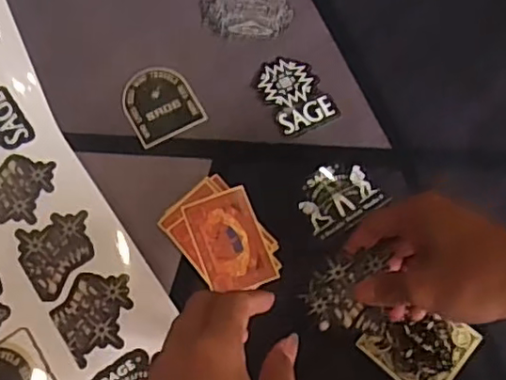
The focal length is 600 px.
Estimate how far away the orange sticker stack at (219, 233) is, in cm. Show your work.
Endpoints: (196, 185), (274, 280)
Real span ≈ 9.7 cm
Apparent span = √((274 − 196)² + (280 − 185)²) = 123 px
Distance from the camera = focal length × real span / apparent span = 600 × 9.7 / 123 = 47.3 cm
